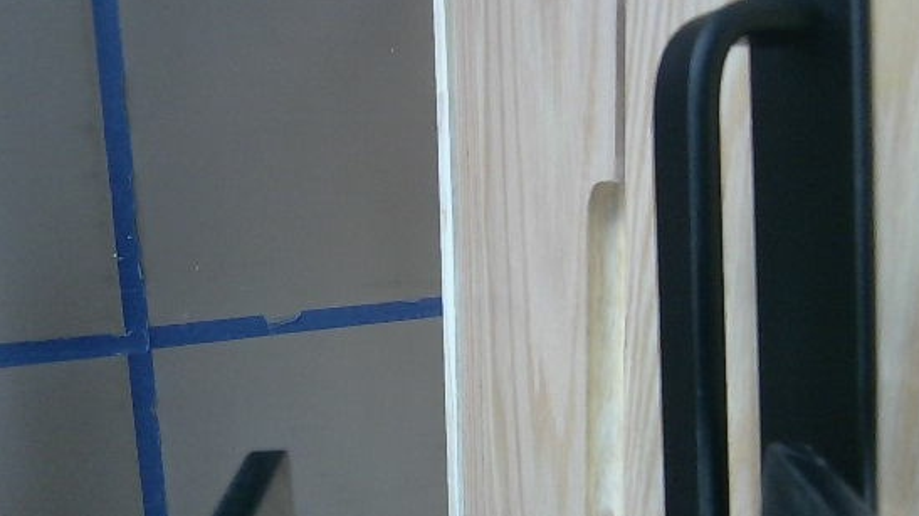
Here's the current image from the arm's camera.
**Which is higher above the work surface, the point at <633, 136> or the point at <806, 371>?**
The point at <806, 371>

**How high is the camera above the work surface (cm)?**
36.7 cm

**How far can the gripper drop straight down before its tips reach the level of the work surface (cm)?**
22.7 cm

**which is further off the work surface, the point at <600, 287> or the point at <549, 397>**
The point at <600, 287>

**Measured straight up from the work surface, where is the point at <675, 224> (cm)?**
23.9 cm

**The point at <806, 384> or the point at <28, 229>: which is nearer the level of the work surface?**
The point at <28, 229>

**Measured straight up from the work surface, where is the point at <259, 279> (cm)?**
0.0 cm

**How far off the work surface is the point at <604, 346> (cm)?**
15.0 cm

